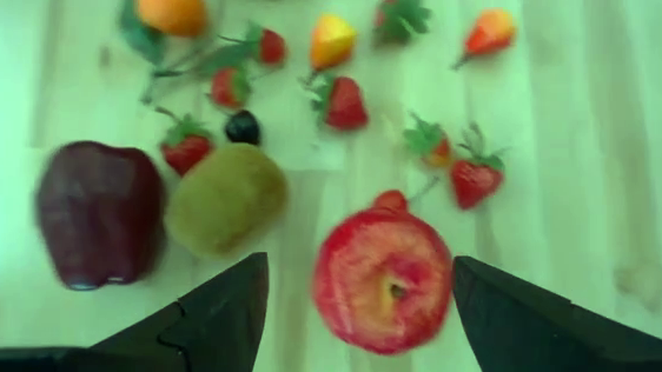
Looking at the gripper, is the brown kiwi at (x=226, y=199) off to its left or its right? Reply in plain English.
To bring the tool in line with the brown kiwi at (x=226, y=199), nudge it left.
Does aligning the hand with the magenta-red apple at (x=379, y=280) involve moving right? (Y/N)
Y
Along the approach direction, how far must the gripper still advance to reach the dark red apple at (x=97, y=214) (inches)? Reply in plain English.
The gripper's remaining advance to be level with the dark red apple at (x=97, y=214) is 3.4 inches.
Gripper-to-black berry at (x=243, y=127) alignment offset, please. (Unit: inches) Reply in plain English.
In the plane at right angles to the fingers, the tool must move to align with the black berry at (x=243, y=127) by 2.5 inches to the left and 0.7 inches up.
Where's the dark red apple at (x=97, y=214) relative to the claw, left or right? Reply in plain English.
The dark red apple at (x=97, y=214) lies to the gripper's left.
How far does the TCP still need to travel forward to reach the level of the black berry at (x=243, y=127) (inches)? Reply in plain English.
The axial distance from the jaws to the black berry at (x=243, y=127) is 5.9 inches.
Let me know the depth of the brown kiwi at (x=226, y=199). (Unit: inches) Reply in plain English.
The range from the camera to the brown kiwi at (x=226, y=199) is 8.0 inches.
